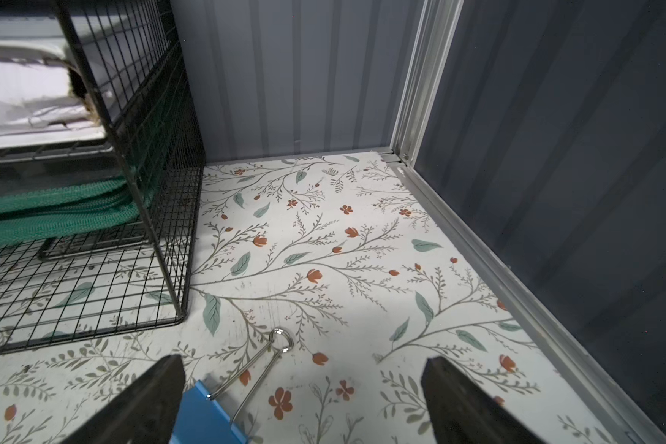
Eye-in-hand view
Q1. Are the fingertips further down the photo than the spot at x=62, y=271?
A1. yes

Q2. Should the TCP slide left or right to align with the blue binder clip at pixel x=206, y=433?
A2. left

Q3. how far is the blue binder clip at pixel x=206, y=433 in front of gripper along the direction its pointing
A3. about 0.020 m

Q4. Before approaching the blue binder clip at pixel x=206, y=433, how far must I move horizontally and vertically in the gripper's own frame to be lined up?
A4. 0.059 m to the left and 0.083 m down

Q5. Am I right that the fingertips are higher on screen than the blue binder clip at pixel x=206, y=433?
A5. yes

